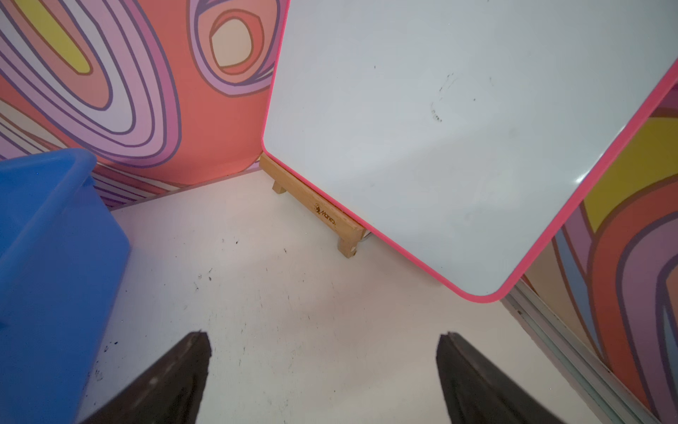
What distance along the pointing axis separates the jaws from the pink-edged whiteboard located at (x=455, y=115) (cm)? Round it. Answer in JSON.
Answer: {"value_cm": 15}
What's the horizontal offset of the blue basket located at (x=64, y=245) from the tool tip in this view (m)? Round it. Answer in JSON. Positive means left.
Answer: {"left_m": 0.24}
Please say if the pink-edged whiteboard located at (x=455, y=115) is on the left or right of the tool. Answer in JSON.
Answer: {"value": "right"}
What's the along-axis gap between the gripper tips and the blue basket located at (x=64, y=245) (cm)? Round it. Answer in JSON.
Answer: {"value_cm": 12}
